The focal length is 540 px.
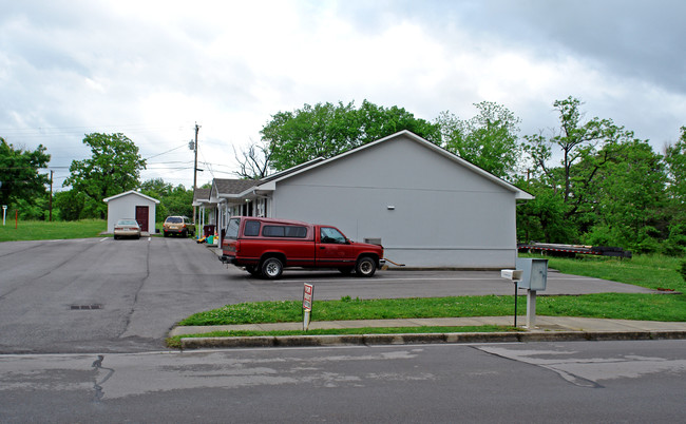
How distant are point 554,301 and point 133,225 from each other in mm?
32372

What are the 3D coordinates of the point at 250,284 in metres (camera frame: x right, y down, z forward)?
(-2.87, 2.24, 16.80)

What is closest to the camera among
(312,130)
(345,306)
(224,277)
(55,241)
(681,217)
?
(345,306)

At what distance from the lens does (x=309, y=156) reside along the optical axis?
57.8 meters

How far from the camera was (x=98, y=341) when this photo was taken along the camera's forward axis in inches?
343

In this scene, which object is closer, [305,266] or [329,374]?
[329,374]

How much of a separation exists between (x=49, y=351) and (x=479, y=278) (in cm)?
1589

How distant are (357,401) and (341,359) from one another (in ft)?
7.29

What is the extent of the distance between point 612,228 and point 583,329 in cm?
3786

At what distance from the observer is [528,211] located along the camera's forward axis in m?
40.7

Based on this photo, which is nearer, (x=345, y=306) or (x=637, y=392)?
(x=637, y=392)

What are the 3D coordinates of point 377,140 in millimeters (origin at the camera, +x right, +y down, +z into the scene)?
(1602, -3327, 25266)

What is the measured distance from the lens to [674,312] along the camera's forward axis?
41.7ft

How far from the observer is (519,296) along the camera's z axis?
1416cm

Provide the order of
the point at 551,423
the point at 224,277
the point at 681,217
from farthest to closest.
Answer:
the point at 681,217, the point at 224,277, the point at 551,423

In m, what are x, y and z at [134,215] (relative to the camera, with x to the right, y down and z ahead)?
(-18.42, 0.33, 47.81)

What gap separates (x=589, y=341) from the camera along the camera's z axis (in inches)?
396

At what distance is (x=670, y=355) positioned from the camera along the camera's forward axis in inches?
343

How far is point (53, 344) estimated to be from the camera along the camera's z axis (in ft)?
27.4

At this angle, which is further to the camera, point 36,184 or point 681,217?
point 36,184

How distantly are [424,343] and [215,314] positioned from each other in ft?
13.4

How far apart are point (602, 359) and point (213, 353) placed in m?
5.94

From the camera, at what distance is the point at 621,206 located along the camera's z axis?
4325 centimetres
